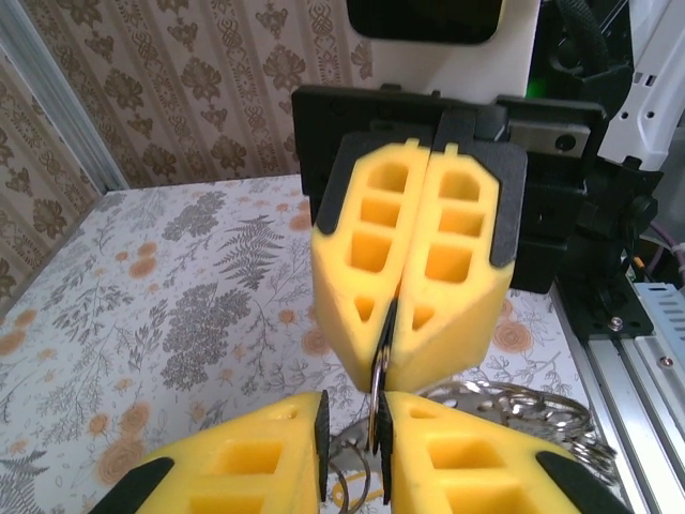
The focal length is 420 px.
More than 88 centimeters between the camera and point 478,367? no
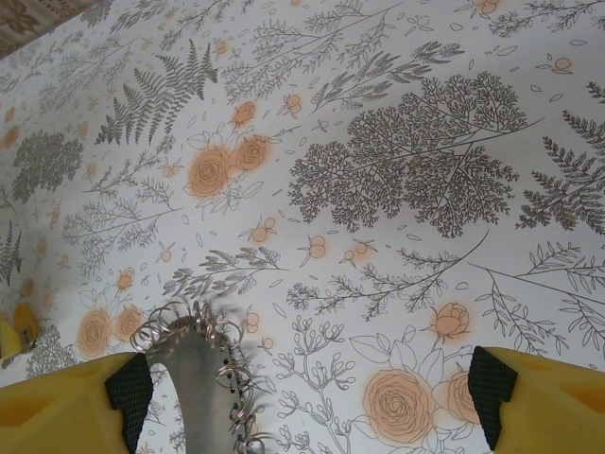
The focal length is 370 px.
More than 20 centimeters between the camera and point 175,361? yes
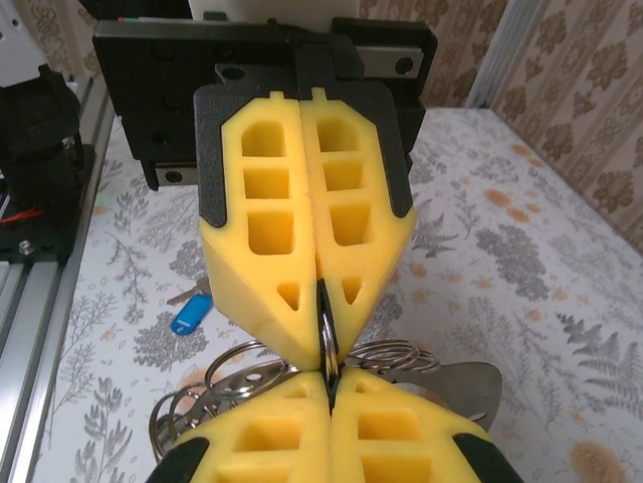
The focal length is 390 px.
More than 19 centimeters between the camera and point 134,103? no
